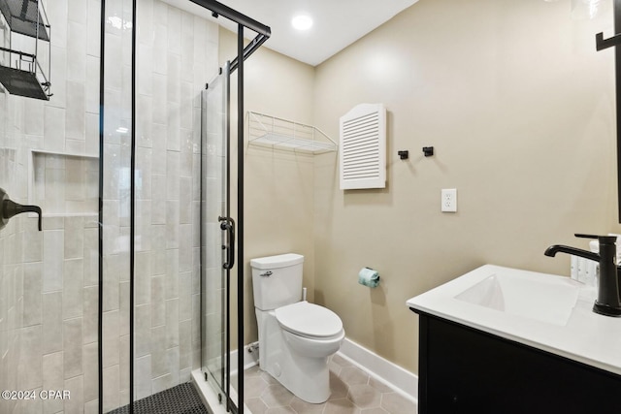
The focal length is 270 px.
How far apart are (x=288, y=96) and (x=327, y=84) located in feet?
1.16

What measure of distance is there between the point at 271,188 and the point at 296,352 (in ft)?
3.88

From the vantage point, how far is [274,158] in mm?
2193

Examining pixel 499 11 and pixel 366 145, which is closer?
pixel 499 11

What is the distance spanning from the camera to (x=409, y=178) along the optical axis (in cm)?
175

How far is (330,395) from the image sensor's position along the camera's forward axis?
1702 mm

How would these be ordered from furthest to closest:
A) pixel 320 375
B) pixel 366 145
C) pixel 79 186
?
pixel 366 145 → pixel 320 375 → pixel 79 186

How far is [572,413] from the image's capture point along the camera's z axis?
61 cm

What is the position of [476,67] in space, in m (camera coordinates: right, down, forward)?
(0.89, -0.75, 1.46)

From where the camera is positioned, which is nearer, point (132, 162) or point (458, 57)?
point (132, 162)

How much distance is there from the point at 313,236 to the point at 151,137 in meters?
1.47

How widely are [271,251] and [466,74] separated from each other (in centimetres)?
173

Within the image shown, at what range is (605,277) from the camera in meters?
0.80

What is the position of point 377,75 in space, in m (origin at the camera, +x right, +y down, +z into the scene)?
(0.48, -0.94, 1.93)

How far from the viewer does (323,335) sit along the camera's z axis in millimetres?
1547

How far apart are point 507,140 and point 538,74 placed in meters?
0.31

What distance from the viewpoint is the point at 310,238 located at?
2.45m

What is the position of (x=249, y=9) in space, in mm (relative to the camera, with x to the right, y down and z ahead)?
(-391, -1275, 1749)

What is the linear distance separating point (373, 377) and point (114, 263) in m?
1.75

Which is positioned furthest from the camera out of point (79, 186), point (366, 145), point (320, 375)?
point (366, 145)

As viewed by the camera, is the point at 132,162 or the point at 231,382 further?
the point at 231,382

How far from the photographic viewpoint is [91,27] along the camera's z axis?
1392 mm

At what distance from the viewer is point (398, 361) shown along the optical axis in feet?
5.90
